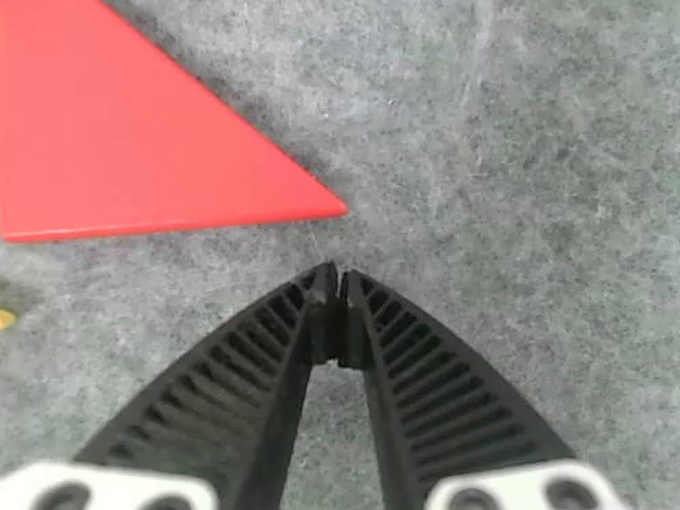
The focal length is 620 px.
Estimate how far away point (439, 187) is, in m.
0.141
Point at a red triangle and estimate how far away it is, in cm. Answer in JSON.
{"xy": [111, 115], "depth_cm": 12.5}
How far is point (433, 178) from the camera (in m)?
0.141
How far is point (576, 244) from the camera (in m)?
0.144
